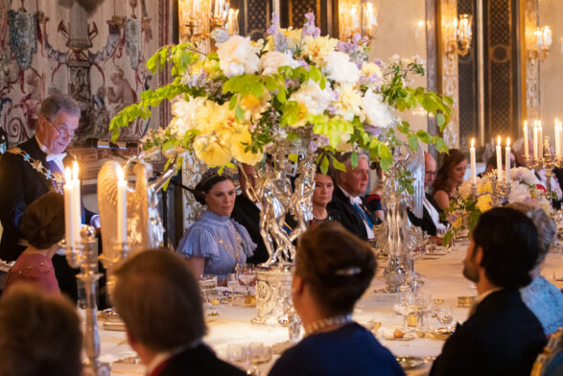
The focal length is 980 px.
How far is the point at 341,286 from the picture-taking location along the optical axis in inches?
97.9

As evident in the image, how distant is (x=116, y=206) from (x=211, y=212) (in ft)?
9.38

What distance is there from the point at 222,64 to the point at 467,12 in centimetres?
1103

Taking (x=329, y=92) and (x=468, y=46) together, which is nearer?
(x=329, y=92)

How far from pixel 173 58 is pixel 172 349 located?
195cm

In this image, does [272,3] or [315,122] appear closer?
[315,122]

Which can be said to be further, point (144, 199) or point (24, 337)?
point (144, 199)

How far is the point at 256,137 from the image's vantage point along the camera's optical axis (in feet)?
11.3

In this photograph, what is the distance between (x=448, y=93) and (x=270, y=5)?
345 centimetres

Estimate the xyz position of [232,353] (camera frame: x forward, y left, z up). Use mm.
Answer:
(2796, 140, -475)

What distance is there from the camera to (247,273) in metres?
4.37

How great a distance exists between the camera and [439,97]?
3958 mm

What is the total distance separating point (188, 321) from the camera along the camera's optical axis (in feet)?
6.53

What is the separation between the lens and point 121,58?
7854 millimetres

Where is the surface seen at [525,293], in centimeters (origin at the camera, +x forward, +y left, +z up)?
(305, -76, -33)

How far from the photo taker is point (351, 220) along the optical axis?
7.13 metres

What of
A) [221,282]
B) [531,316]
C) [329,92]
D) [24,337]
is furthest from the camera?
[221,282]

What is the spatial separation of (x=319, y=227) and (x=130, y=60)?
568 cm

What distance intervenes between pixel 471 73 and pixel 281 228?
10.7 metres

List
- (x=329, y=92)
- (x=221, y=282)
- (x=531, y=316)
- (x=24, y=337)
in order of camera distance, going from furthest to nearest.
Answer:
(x=221, y=282) → (x=329, y=92) → (x=531, y=316) → (x=24, y=337)

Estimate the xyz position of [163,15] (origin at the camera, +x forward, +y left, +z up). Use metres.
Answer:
(8.39, 1.01, 1.47)

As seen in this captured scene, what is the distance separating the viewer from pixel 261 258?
20.8 feet

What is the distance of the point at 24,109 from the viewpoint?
6769mm
